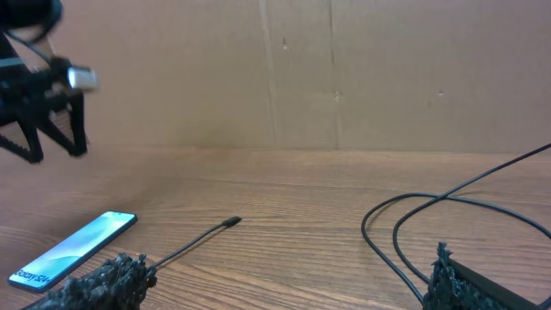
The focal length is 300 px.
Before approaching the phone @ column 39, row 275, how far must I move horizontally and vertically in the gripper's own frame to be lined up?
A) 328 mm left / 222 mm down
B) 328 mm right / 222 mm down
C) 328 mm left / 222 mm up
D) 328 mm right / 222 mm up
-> A) 328 mm left / 222 mm down
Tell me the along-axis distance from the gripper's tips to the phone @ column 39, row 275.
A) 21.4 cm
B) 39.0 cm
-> A) 21.4 cm
